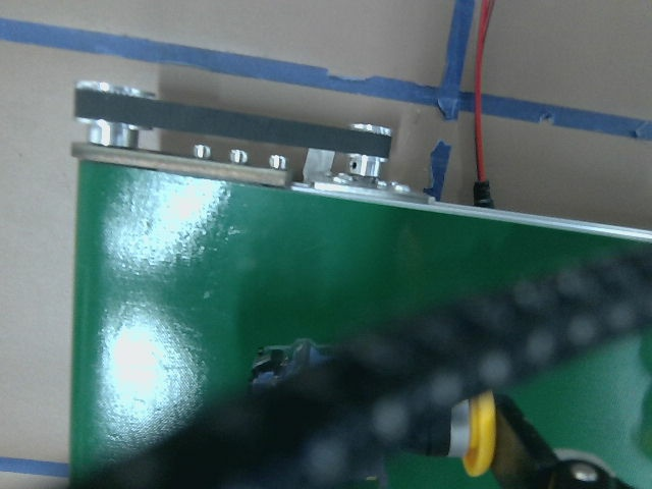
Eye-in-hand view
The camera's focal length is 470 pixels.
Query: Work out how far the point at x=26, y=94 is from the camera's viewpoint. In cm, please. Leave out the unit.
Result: 22.7
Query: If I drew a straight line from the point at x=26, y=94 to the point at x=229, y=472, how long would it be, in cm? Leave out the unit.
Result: 21.4
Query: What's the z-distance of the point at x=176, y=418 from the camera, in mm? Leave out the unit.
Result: 190
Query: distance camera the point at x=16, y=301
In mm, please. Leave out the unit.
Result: 251
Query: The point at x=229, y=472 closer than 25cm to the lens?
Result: yes
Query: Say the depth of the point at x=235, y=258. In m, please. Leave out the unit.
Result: 0.178
